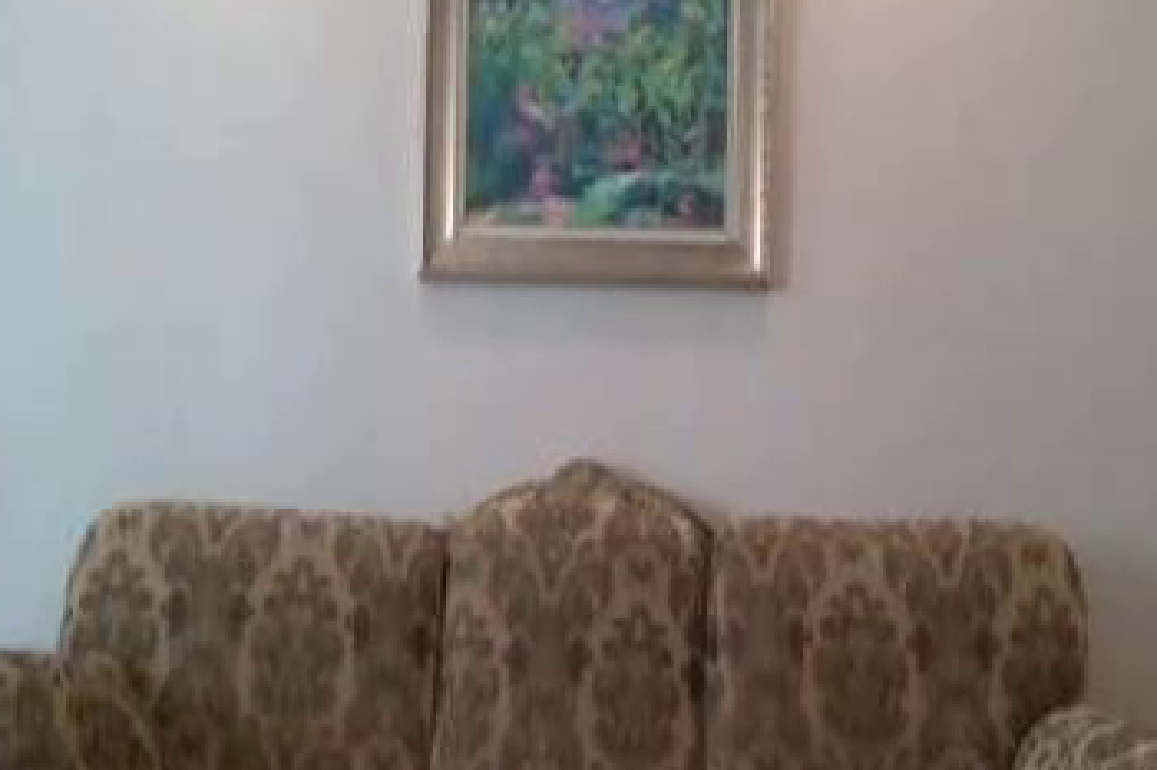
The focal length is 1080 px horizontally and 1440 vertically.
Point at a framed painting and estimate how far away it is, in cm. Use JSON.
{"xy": [603, 44], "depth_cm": 245.6}
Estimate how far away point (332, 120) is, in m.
2.44
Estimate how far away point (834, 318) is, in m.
2.45
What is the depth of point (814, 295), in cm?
244.9
